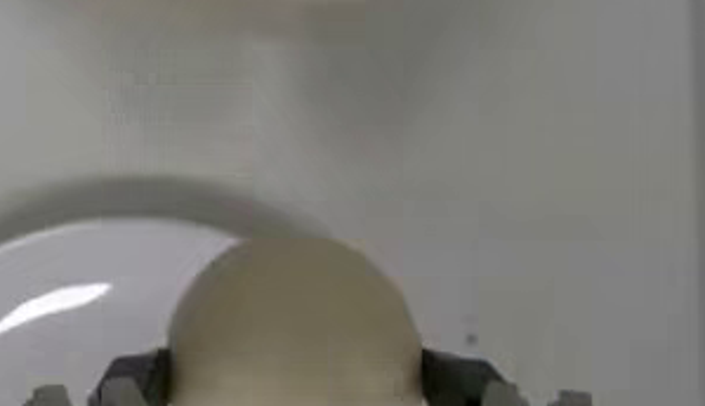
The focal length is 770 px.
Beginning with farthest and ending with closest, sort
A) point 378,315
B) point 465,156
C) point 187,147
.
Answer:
point 465,156 → point 187,147 → point 378,315

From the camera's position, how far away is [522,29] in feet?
1.544

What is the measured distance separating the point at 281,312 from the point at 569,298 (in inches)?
11.68

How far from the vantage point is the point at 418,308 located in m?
0.438

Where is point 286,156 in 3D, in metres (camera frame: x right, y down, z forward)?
(-0.037, -0.025, 0.421)

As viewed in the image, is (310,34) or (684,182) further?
(684,182)

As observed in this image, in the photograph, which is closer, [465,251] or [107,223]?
[107,223]

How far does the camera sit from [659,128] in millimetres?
492

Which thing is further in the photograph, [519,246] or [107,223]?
[519,246]

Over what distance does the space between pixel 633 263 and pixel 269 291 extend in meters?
0.328

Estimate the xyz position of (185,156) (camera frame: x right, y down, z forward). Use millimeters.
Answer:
(-90, -25, 404)

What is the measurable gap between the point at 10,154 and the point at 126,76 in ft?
0.236

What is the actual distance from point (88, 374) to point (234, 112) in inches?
6.11

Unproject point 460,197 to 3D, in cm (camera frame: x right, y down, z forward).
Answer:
(6.0, -0.4, 45.0)

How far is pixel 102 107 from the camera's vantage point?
0.392 m

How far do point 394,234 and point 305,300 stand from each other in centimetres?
22.9

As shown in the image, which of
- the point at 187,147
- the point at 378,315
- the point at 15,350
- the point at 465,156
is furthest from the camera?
the point at 465,156

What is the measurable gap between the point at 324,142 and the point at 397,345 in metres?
0.228

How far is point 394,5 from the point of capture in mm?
448

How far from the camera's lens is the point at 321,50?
432 millimetres

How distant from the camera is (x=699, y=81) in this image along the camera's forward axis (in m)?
0.503

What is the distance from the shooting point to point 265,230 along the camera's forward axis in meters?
0.414

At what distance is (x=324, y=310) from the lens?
0.209 meters
